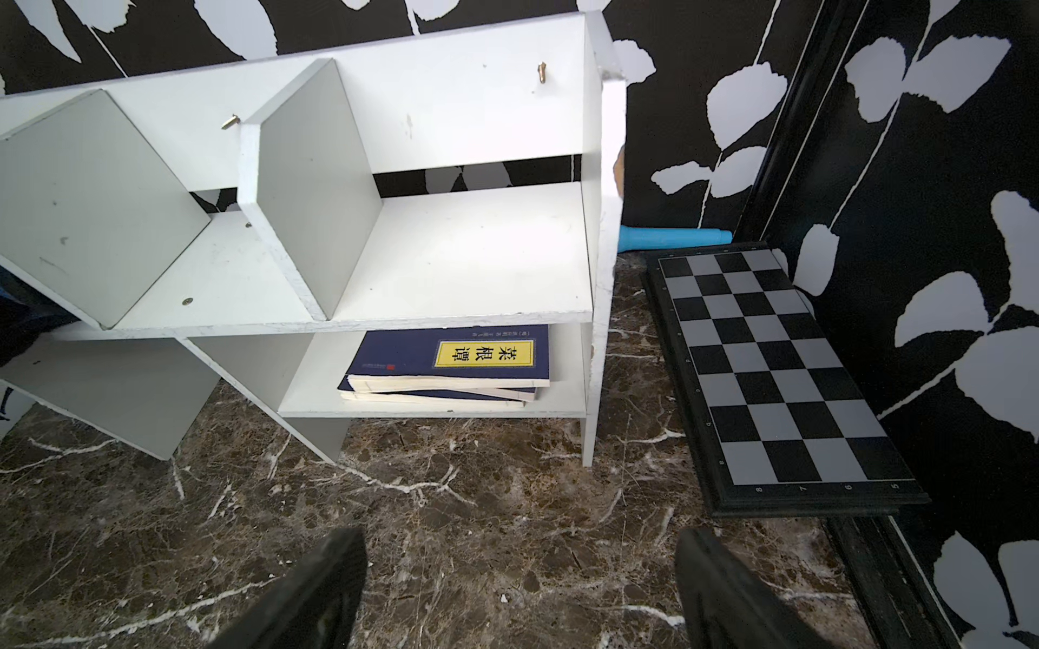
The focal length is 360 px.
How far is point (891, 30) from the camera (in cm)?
36.8
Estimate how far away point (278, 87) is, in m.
0.268
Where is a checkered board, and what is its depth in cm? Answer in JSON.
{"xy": [791, 447], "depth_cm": 36.7}
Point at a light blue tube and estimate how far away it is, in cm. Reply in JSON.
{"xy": [636, 237], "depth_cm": 61.8}
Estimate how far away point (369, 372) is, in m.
0.330
